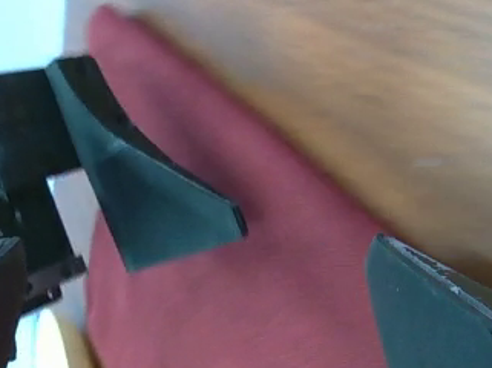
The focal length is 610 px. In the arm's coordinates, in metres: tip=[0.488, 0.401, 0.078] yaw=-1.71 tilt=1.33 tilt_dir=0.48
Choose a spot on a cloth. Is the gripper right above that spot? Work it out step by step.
Cloth: at (239, 348)
Where the gripper would land: (373, 244)
Offset right in the picture: about -0.082 m
Offset up in the picture: about -0.048 m
Picture right, in the arm's axes = (cos(yaw), sin(yaw)) = (cos(-1.71), sin(-1.71)) = (-0.139, -0.990)
Picture up, in the arm's axes = (-sin(yaw), cos(yaw)) = (0.990, -0.139)
Move = offset right * picture right + offset up * picture up = -0.082 * (-0.139, -0.990) + (-0.048) * (0.990, -0.139) = (-0.036, 0.088) m
Goal = tip + move = (0.488, 0.401) + (-0.036, 0.088) = (0.452, 0.489) m
Distance to move = sqrt((-0.036)^2 + 0.088^2) = 0.095 m
Lined up (within 0.02 m)? 0.095 >= 0.02, so no
